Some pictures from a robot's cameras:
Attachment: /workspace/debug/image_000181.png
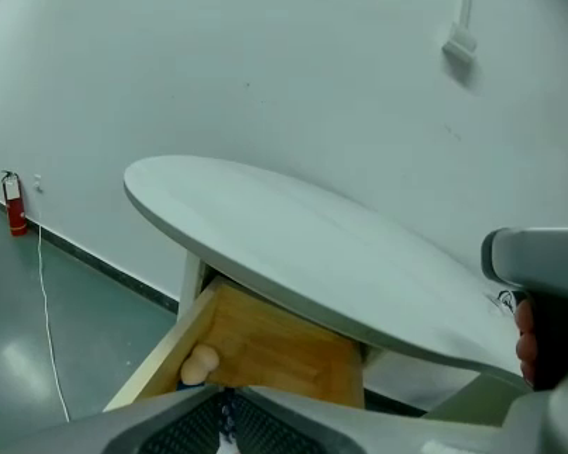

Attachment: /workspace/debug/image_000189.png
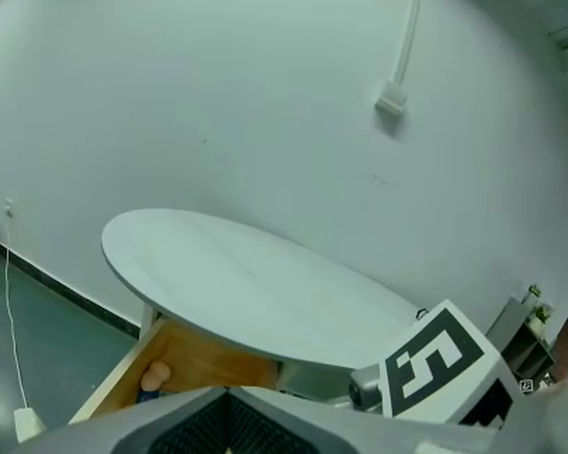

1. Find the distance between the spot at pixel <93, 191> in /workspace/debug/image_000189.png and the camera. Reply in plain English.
The estimated depth of the spot at pixel <93, 191> in /workspace/debug/image_000189.png from the camera is 26.7 inches.
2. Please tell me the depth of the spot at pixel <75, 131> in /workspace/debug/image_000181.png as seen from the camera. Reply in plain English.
The spot at pixel <75, 131> in /workspace/debug/image_000181.png sits 26.1 inches from the camera.
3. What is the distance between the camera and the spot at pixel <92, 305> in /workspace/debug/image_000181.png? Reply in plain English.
Relative to the camera, the spot at pixel <92, 305> in /workspace/debug/image_000181.png sits at a depth of 26.9 inches.
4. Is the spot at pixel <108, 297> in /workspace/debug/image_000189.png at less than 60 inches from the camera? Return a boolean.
True
